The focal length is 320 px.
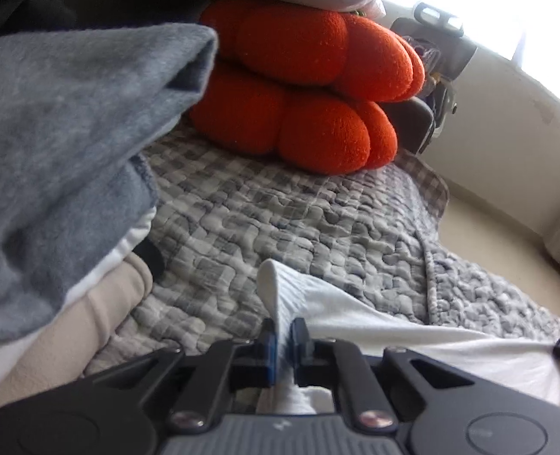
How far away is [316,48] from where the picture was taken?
336mm

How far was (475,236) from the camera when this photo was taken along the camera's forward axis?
1.580 metres

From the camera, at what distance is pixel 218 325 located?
0.188 metres

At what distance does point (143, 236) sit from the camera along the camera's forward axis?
179 millimetres

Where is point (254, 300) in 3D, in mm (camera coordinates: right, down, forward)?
(-17, 48, 209)

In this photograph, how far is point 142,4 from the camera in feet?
1.211

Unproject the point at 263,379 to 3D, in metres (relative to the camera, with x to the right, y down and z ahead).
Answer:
(-0.006, 0.049, 0.096)

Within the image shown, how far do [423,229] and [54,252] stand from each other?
440mm

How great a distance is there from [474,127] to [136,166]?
2.273m

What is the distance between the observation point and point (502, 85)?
5.311ft

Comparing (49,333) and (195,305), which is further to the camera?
(195,305)

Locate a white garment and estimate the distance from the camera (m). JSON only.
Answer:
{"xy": [393, 329], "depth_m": 0.188}

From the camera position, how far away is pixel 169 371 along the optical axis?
7.9 cm

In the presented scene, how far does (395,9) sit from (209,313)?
85.87 inches

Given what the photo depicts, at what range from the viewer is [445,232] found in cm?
145.6

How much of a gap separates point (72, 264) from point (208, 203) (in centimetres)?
20.6

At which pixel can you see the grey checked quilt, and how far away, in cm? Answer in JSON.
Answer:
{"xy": [285, 213], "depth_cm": 30.7}

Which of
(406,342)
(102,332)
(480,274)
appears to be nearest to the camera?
(102,332)

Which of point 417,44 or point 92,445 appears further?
point 417,44
